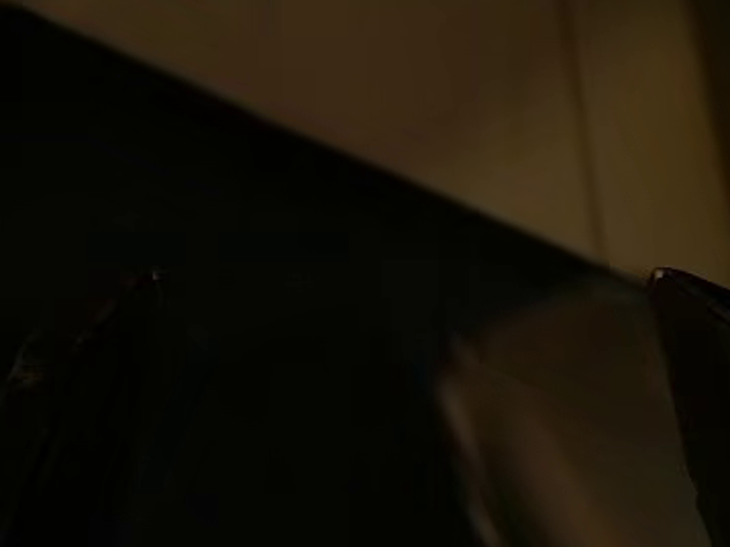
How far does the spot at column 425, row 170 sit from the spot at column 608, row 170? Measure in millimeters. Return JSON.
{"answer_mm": 127}

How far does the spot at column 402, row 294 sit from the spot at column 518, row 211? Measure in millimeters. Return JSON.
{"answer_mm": 102}

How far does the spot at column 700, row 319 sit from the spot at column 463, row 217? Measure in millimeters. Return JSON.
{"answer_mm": 474}

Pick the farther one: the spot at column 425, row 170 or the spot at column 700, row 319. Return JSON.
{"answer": "spot at column 425, row 170"}

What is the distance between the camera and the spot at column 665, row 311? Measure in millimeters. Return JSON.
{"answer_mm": 106}

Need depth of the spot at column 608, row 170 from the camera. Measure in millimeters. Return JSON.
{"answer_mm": 574}

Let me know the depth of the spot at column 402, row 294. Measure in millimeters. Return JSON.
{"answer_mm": 544}

